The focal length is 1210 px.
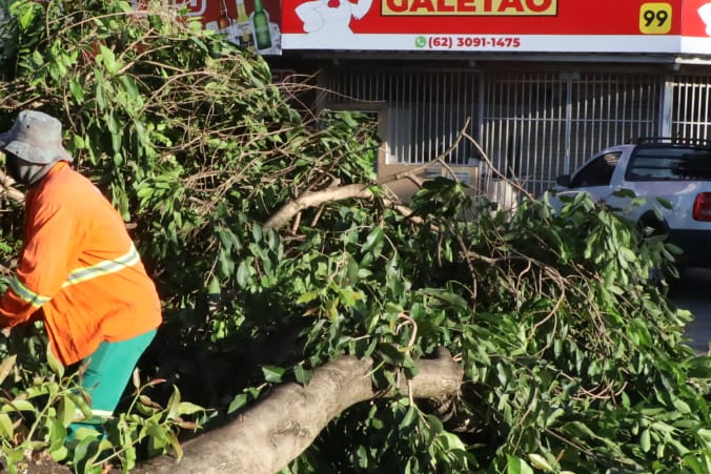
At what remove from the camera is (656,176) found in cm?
1366

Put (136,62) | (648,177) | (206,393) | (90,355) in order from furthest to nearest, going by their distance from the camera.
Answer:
(648,177) > (136,62) > (206,393) > (90,355)

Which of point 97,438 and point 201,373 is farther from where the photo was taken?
point 201,373

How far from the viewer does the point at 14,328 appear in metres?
4.54

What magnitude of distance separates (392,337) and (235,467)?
46.7 inches

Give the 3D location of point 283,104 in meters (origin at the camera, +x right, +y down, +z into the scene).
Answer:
(-0.39, -0.72, 6.61)

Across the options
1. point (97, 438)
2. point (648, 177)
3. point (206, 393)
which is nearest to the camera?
point (97, 438)

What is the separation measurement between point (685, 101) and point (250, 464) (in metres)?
16.6

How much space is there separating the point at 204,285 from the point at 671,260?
96.8 inches

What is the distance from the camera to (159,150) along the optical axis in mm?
6117

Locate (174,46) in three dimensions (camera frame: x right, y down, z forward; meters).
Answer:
(-0.97, -1.02, 6.47)

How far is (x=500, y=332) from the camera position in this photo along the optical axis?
5.63 m

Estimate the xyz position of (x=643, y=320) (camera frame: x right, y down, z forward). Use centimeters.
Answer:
(145, 42, 628)

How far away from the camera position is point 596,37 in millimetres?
18534

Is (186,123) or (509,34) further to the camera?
(509,34)

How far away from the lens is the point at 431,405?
510 centimetres

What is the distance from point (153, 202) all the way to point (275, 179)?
0.73 meters

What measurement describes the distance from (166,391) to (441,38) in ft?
46.7

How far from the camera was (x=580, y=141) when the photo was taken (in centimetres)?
1957

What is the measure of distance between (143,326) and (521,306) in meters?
2.11

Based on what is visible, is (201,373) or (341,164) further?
(341,164)

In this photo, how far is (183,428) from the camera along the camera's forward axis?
410 cm

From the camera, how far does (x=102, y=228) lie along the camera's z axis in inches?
174
